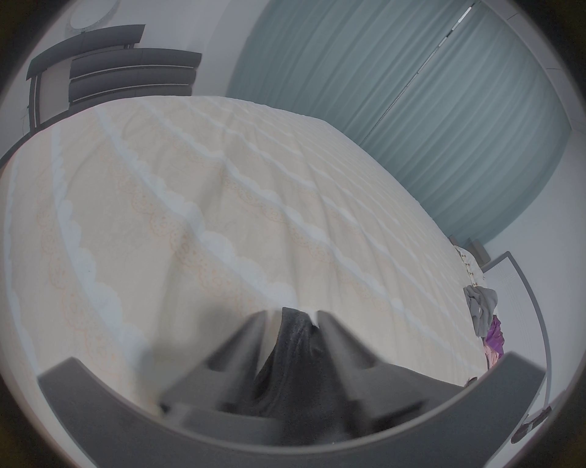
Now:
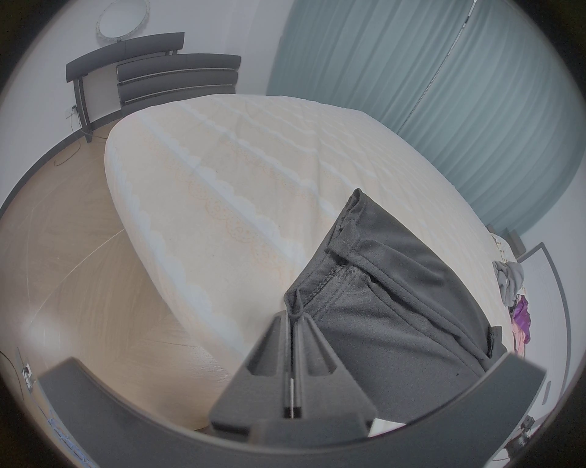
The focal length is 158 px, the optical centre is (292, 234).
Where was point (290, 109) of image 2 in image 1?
[211, 114]
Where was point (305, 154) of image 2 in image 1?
[166, 222]
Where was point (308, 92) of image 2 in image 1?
[269, 97]
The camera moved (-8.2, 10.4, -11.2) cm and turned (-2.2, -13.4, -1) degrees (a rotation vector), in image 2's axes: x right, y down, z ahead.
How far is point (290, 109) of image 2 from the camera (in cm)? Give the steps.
Same point in image 1: (211, 114)
Lens distortion: too large to triangulate
Depth ≈ 35.2 cm
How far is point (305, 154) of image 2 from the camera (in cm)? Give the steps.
Same point in image 1: (166, 222)
Lens distortion: too large to triangulate
Depth ≈ 22.0 cm
